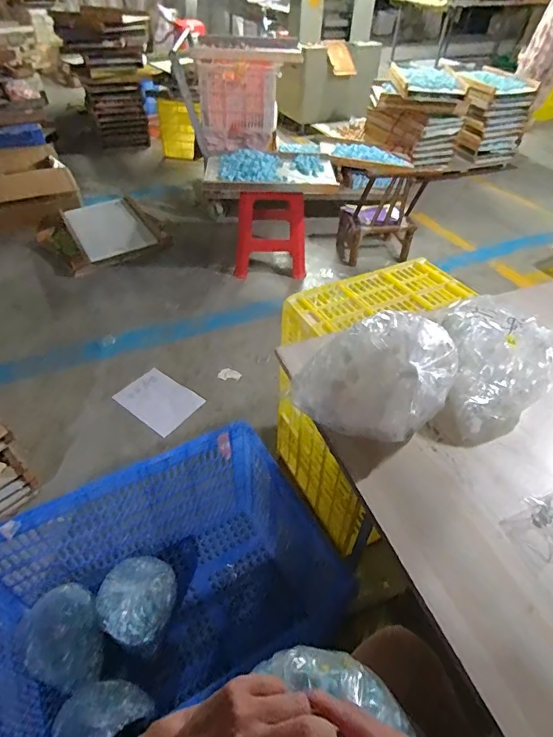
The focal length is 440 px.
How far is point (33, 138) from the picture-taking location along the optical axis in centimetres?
221.6

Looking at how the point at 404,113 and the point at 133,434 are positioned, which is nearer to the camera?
the point at 133,434

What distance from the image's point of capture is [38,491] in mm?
1258

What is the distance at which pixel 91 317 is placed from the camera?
1741 millimetres

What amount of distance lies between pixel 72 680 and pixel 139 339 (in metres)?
1.101

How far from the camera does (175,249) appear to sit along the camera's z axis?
204.9 cm

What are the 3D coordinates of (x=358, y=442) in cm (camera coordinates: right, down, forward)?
(11.4, 10.3, 61.1)

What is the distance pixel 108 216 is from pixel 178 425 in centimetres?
117.0

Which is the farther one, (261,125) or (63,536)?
(261,125)

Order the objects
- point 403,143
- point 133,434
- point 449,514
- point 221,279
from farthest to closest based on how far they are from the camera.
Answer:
1. point 403,143
2. point 221,279
3. point 133,434
4. point 449,514

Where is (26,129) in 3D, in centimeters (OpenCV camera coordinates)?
(-127.1, -121.3, 222.9)

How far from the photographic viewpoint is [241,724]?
0.308 metres

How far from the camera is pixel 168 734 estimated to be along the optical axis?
340mm

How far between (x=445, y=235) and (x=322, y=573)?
189.0cm

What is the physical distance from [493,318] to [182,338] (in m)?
1.279

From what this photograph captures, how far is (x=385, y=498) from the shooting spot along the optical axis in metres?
0.562

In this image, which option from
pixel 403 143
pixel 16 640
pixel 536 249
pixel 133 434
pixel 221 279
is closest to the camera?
pixel 16 640

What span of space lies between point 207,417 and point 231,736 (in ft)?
4.039

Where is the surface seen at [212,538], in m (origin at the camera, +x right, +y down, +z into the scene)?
(-0.173, 0.461, 1.192)

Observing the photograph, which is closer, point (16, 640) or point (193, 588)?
point (16, 640)

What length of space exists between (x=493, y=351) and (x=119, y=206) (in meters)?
1.968

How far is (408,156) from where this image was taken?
2.519 meters

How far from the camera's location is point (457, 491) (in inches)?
22.38
